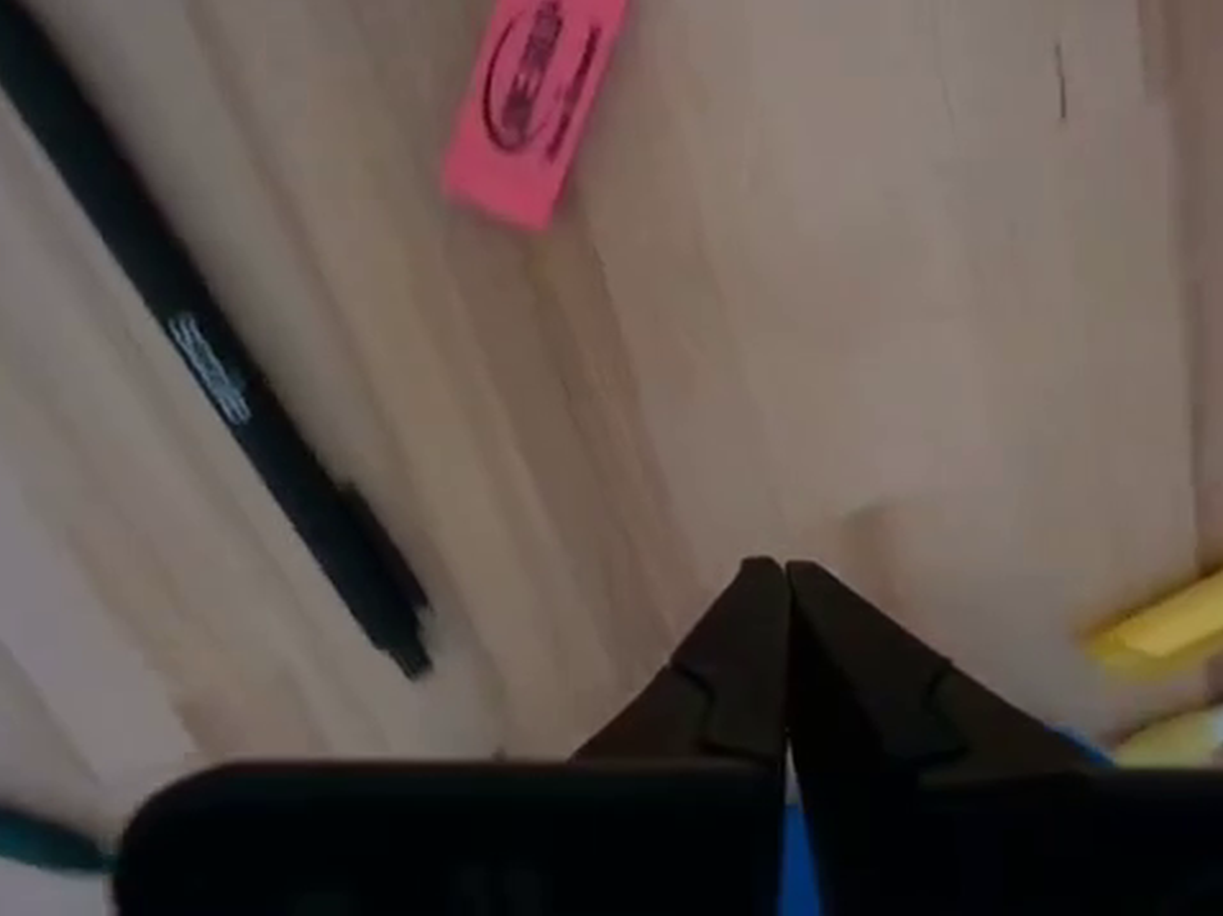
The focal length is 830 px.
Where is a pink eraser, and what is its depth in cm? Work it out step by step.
Location: (533, 106)
Endpoints: (474, 75), (587, 116)
Span in pixels = sqrt((587 - 474)^2 + (116 - 75)^2) = 120 px
Physical span ≈ 1.9 cm
Distance = focal length * physical span / span in pixels = 830 * 1.9 / 120 = 13.1 cm
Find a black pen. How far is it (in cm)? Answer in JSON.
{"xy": [193, 341], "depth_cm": 14.1}
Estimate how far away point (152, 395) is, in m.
0.149
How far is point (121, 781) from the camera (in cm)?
17.7
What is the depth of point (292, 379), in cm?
15.2
